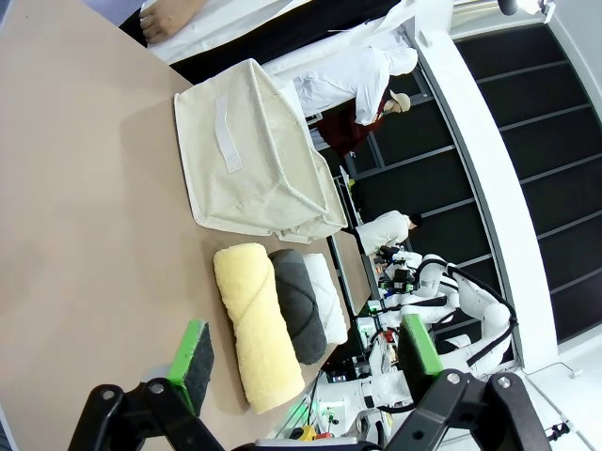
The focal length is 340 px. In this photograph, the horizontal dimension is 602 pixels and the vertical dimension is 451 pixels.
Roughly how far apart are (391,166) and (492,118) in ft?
4.928

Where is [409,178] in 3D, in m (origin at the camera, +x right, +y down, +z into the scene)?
(1.390, -0.671, 4.196)

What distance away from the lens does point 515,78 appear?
11.741 feet

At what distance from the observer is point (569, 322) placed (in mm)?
3374

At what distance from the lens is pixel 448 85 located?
3.896 meters

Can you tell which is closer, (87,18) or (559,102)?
(87,18)

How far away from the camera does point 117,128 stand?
1.095 ft

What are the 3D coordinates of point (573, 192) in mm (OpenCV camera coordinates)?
(3515, -506, 3395)

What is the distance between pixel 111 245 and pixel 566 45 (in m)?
5.435

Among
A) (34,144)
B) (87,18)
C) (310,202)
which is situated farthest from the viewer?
(310,202)

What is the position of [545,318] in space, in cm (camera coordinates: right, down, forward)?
(308.9, 111.1, 344.9)

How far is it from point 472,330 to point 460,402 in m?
4.934

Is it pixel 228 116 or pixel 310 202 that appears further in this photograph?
pixel 310 202

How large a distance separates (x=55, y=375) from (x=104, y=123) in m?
0.259

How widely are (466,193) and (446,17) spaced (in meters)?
2.305

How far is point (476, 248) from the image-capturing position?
4.036 m

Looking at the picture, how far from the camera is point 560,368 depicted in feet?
10.045

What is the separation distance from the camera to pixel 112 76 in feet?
1.118

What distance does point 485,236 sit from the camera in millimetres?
3984

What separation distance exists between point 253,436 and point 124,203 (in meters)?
0.330

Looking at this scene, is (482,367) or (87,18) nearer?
(87,18)

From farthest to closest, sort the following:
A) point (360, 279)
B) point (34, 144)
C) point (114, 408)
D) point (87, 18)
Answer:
point (360, 279), point (87, 18), point (34, 144), point (114, 408)

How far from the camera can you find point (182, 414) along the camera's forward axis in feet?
0.272
